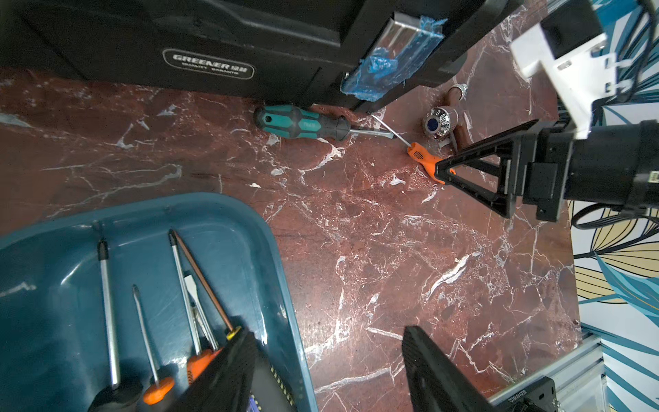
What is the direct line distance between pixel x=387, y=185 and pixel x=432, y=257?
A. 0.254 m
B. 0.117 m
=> B. 0.117 m
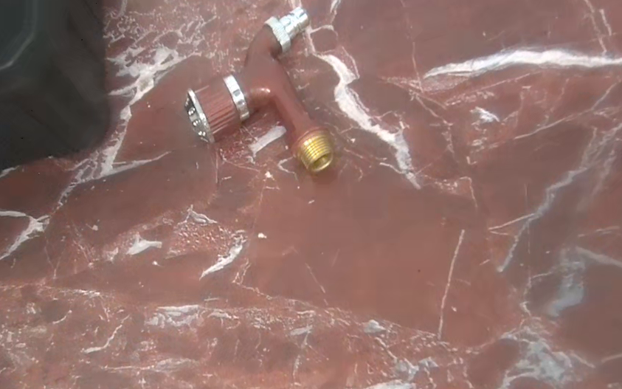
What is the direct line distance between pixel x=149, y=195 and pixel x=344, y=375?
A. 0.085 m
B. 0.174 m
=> B. 0.174 m
